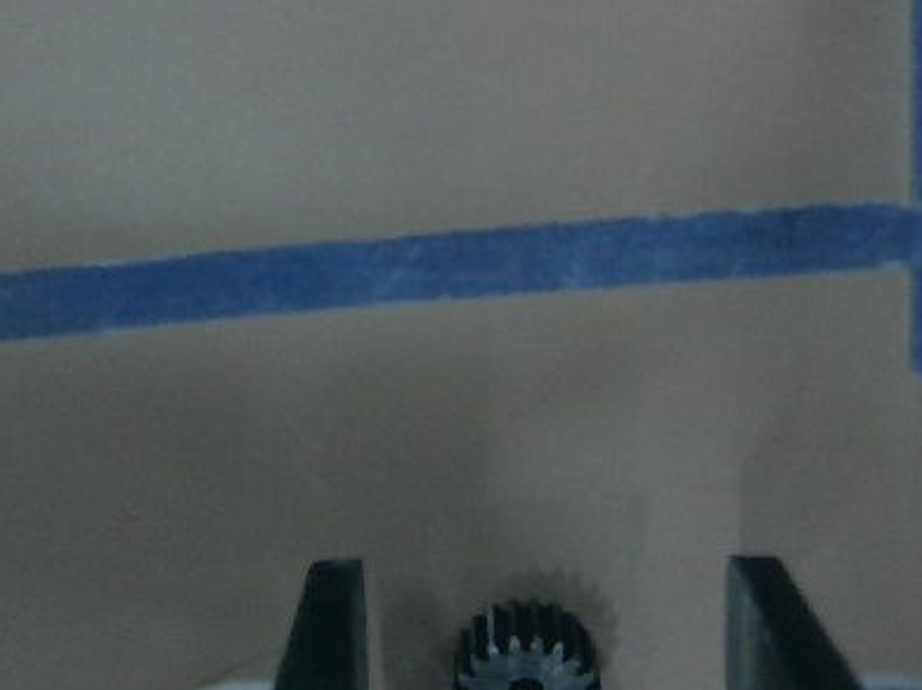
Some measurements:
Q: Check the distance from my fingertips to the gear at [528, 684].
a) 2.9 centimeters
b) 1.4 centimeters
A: b
